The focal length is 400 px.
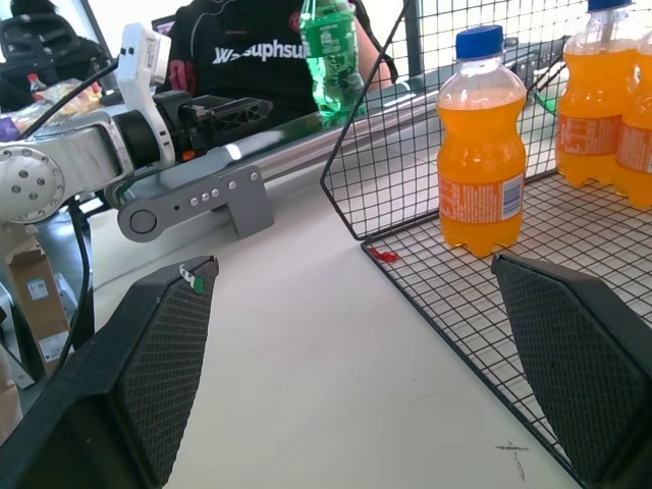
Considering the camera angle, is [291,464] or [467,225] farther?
[467,225]

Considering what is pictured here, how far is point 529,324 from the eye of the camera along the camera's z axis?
0.085 meters

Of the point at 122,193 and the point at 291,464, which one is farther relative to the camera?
the point at 122,193

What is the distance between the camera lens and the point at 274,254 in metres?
0.383

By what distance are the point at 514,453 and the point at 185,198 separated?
31.8 centimetres

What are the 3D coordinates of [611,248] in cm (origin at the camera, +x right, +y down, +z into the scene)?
(21.3, 0.3, 29.2)

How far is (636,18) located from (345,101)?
0.281 m

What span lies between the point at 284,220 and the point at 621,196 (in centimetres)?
31.1

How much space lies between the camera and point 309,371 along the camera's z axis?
10.02 inches

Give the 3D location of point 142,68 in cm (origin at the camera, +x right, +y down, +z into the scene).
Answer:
(-14.9, -14.5, 33.0)

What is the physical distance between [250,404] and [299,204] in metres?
0.264

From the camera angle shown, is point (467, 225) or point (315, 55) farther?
point (315, 55)

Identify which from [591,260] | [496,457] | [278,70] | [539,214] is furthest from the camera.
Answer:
[278,70]

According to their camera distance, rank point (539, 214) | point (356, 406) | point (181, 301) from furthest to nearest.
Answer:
point (539, 214) → point (356, 406) → point (181, 301)

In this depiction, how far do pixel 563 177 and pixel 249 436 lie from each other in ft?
1.194

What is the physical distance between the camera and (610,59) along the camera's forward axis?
0.305 meters

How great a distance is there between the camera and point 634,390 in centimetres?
5.9

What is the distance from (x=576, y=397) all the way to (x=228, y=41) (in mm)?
974

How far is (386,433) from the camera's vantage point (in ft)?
0.688

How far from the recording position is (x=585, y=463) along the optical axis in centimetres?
6.8

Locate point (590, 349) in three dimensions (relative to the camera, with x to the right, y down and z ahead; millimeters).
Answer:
(44, 18, 66)

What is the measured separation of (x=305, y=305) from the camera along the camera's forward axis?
1.015ft

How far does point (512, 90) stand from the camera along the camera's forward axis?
0.842 ft
